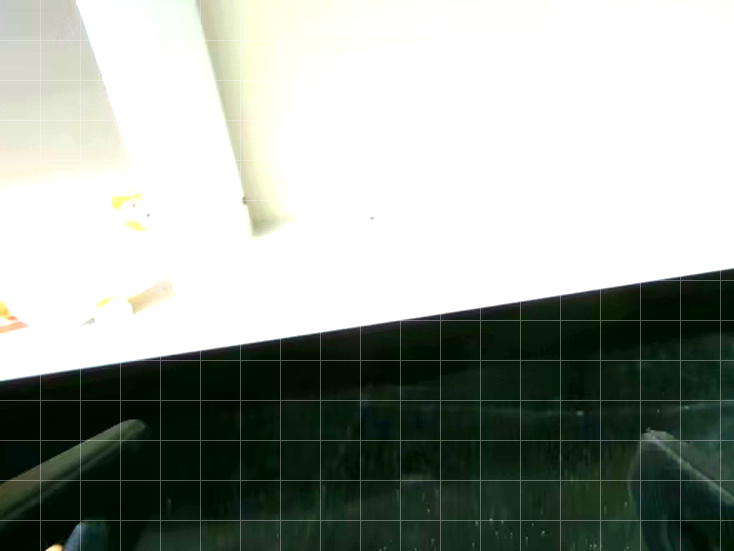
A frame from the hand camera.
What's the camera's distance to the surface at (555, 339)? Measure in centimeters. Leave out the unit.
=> 40.5
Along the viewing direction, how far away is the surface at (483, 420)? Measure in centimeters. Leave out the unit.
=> 33.8
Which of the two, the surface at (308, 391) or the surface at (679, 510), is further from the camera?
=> surface at (308, 391)
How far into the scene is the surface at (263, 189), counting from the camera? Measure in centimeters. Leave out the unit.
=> 43.8
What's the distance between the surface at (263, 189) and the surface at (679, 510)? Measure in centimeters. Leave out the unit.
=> 40.2
